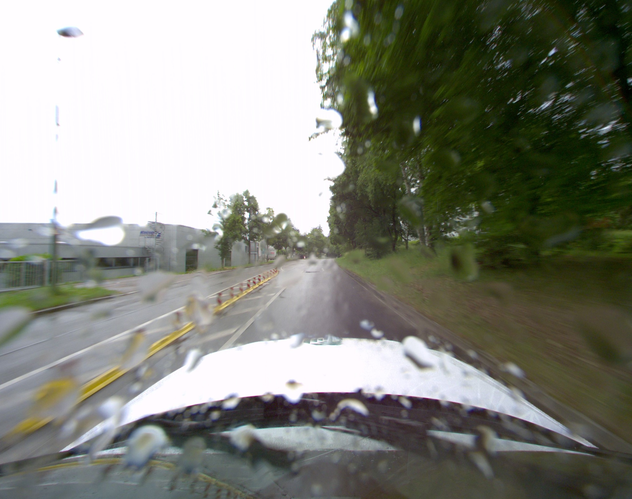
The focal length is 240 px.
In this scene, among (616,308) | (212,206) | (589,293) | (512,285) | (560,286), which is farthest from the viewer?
(212,206)

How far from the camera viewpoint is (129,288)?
1085 centimetres

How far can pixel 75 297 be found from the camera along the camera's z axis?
757 centimetres

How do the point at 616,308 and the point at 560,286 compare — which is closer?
the point at 616,308

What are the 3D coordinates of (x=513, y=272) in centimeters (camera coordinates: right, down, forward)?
(606, 71, 718)

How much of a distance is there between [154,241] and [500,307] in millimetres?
29994

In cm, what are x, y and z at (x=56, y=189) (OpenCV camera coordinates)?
(-824, -188, 772)

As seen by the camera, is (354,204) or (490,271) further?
(354,204)

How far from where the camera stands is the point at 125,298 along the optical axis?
8623 millimetres

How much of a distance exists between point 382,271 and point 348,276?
2.37 m

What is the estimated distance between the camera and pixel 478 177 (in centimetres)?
648

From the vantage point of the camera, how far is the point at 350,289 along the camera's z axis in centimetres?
941

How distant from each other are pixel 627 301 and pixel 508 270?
158 inches

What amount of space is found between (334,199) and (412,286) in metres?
14.5

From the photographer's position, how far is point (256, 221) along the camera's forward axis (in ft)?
97.7

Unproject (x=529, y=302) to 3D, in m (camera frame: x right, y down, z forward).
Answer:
(4.11, 1.01, 4.51)

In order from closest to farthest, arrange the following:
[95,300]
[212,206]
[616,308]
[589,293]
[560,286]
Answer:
[616,308] < [589,293] < [560,286] < [95,300] < [212,206]

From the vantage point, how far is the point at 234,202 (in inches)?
1217

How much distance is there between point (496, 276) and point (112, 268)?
2826 centimetres

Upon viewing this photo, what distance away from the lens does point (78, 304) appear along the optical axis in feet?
24.0

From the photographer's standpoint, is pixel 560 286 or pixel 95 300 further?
pixel 95 300

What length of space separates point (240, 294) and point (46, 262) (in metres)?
16.8

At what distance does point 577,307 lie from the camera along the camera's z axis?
3.82 metres
